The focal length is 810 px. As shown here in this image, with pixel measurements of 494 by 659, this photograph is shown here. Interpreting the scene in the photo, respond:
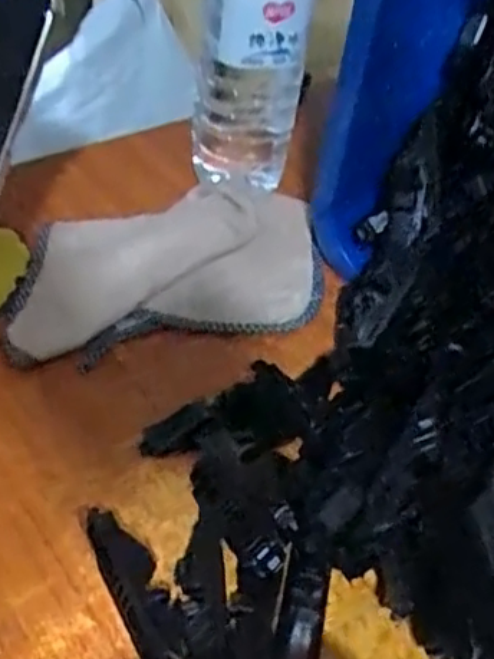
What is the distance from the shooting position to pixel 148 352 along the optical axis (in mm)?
452

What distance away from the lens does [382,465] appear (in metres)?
0.353

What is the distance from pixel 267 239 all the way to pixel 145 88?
15.86 inches

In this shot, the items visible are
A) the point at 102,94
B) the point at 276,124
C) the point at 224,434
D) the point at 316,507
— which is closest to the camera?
the point at 316,507

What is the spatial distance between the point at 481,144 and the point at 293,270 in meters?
0.136

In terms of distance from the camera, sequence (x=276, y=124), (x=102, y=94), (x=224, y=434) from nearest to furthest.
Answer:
1. (x=224, y=434)
2. (x=276, y=124)
3. (x=102, y=94)

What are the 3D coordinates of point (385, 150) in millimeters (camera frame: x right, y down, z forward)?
(84, -109, 486)

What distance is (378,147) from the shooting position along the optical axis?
0.481 meters

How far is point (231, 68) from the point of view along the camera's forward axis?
500 mm

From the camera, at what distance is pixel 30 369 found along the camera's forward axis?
0.430 m

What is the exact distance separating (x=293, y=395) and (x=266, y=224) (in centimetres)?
15.0

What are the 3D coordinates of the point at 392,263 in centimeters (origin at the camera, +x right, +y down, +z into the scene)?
(8.4, -3.8, 46.6)

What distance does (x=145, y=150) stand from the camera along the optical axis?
0.607 m

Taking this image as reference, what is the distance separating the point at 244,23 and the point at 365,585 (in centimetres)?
31.9

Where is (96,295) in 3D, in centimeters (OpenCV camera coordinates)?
(-8.6, -2.0, 46.1)

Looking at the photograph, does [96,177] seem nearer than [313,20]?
No

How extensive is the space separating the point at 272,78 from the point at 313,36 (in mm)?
36

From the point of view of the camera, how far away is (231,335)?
46.7cm

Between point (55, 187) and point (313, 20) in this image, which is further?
point (55, 187)

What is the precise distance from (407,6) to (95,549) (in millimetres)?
315

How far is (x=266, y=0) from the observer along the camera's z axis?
47.2 centimetres

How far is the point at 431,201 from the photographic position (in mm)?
479

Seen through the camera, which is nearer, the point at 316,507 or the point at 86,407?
the point at 316,507
